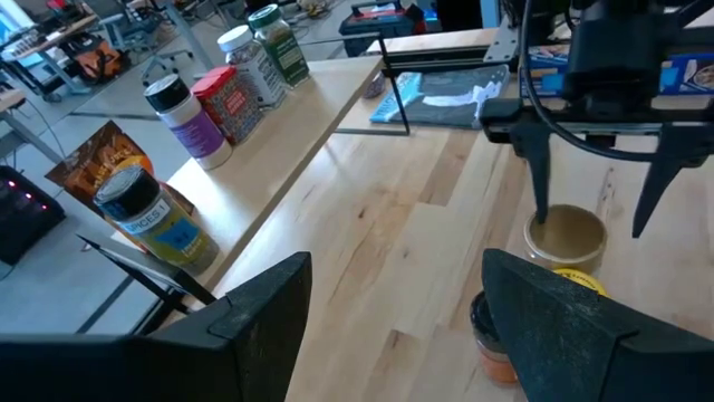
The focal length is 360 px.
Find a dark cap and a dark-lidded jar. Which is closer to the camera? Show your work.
Dark cap: at (127, 193), depth ≈ 26.9 cm
Dark-lidded jar: at (273, 31), depth ≈ 48.7 cm
Comparison: 26.9 < 48.7
Answer: dark cap
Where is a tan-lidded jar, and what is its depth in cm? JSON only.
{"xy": [566, 241], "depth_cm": 28.1}
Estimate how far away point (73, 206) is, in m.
2.714
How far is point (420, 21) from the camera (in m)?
2.080
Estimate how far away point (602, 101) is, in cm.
25.5
